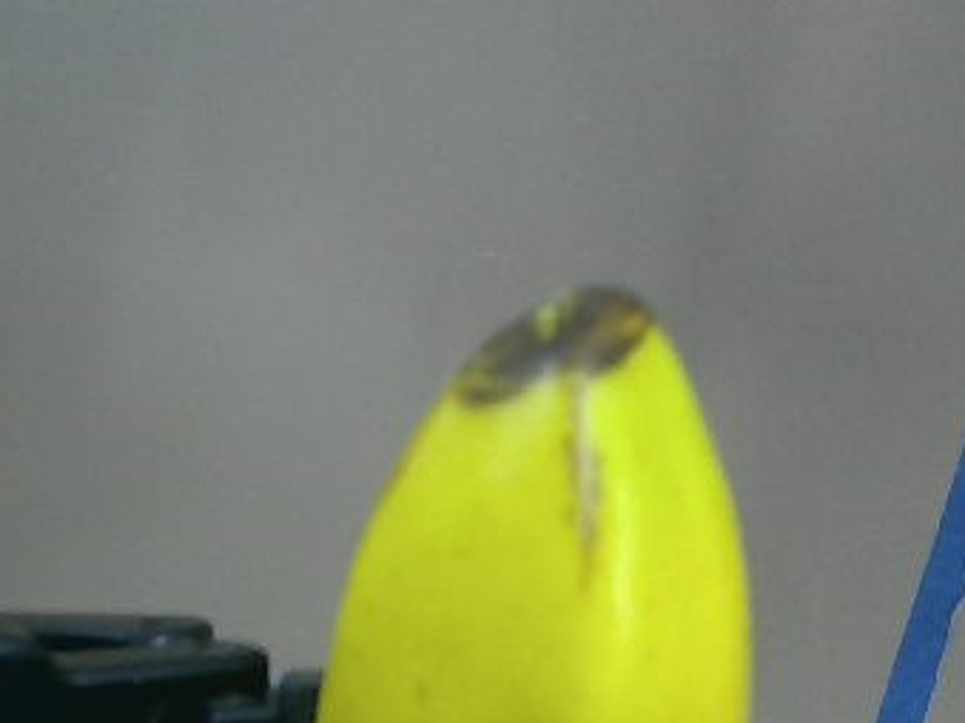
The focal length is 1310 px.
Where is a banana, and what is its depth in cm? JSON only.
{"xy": [545, 610], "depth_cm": 11.2}
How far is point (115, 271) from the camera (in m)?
0.405
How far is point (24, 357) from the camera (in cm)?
42.3
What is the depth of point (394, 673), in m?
0.122
